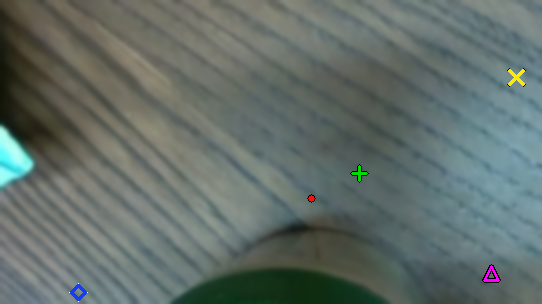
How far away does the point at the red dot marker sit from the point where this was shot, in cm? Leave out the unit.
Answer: 16.9
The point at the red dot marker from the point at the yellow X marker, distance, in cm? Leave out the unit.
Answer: 6.7
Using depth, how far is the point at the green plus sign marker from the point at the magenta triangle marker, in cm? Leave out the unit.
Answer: 4.7
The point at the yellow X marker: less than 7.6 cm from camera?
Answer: no
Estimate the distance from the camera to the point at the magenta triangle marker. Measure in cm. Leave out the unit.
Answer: 16.0
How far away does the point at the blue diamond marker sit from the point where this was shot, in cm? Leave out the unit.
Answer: 18.2
